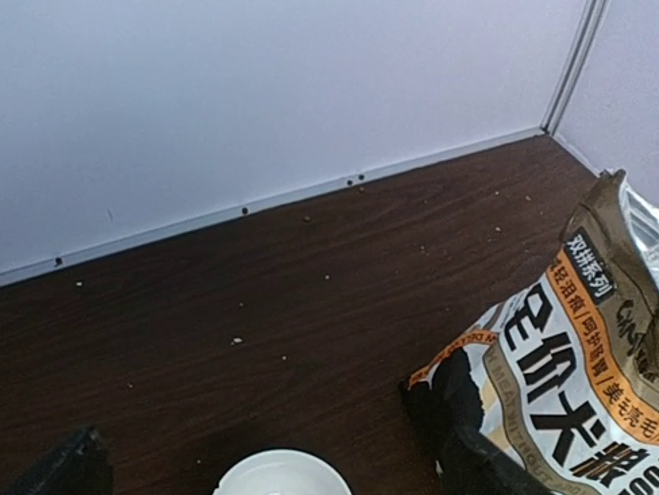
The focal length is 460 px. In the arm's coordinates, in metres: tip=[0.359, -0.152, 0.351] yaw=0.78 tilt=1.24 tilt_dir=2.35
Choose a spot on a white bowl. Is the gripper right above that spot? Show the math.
White bowl: pixel (277, 490)
Going straight down, the gripper lands: below the image
Error right in the image ≈ 0.007 m
Error up in the image ≈ 0.064 m
Image right, in the arm's axes = (cos(yaw), sin(yaw)) = (cos(0.78), sin(0.78)) = (0.711, 0.703)
Image up, in the arm's axes = (-sin(yaw), cos(yaw)) = (-0.703, 0.711)
Move = error right × image right + error up × image up = 0.007 × (0.711, 0.703) + 0.064 × (-0.703, 0.711) = (-0.040, 0.050) m
New position = tip + move = (0.359, -0.152) + (-0.040, 0.050) = (0.319, -0.102) m
Length of the move = √((-0.040)² + 0.050²) = 0.064 m
Lined up (within 0.02 m)? 0.064 ≥ 0.02, so no
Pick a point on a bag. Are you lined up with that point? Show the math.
Bag: pixel (559, 399)
Going straight down, the gripper lands: below the image
Error right in the image ≈ 0.168 m
Error up in the image ≈ 0.056 m
Image right, in the arm's axes = (cos(yaw), sin(yaw)) = (cos(0.78), sin(0.78)) = (0.711, 0.703)
Image up, in the arm's axes = (-sin(yaw), cos(yaw)) = (-0.703, 0.711)
Move = error right × image right + error up × image up = 0.168 × (0.711, 0.703) + 0.056 × (-0.703, 0.711) = (0.080, 0.158) m
New position = tip + move = (0.359, -0.152) + (0.080, 0.158) = (0.439, 0.006) m
Length of the move = √(0.080² + 0.158²) = 0.177 m
Lined up (within 0.02 m)? 0.177 ≥ 0.02, so no
